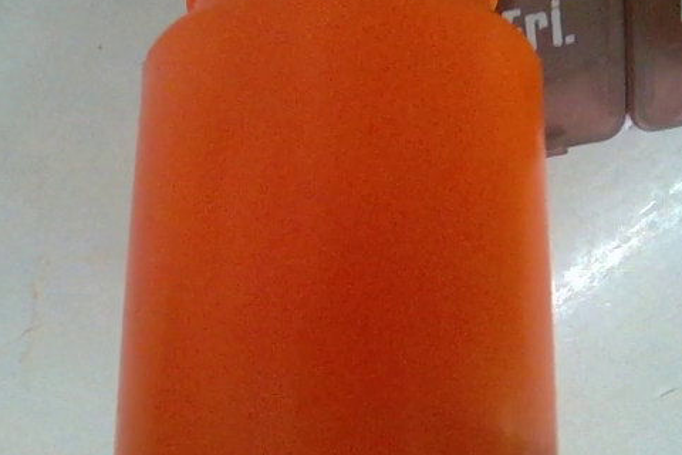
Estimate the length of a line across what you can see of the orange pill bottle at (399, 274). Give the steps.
Real size ≈ 5.2 cm
Edges: (128, 274), (550, 274)
Apparent size = 550 - 128 = 422 px
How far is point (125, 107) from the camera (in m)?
0.129
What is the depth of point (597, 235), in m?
0.125
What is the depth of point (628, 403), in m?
0.143
